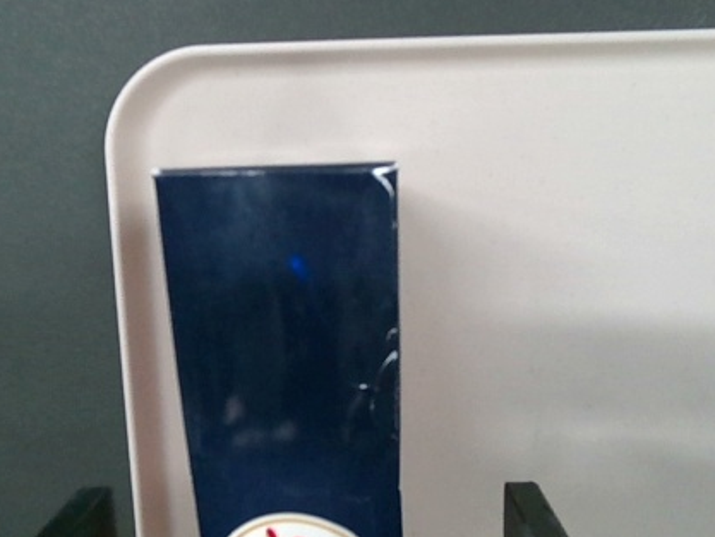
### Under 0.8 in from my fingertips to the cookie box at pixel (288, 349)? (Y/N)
N

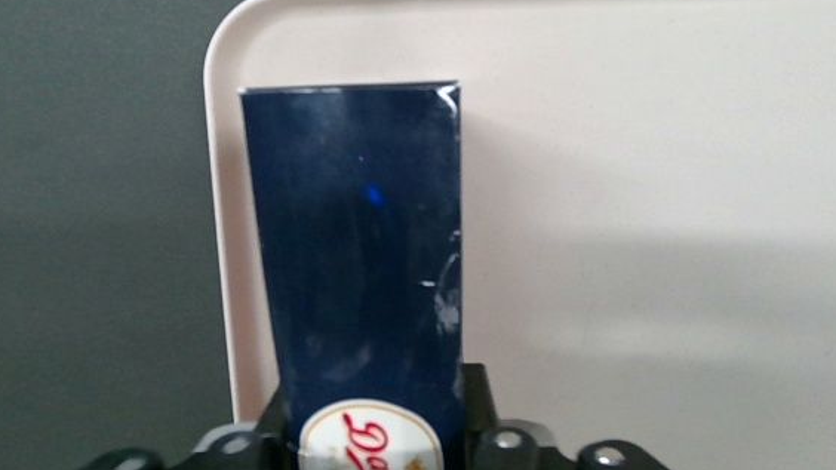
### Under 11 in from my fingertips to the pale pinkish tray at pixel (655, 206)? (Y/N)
Y

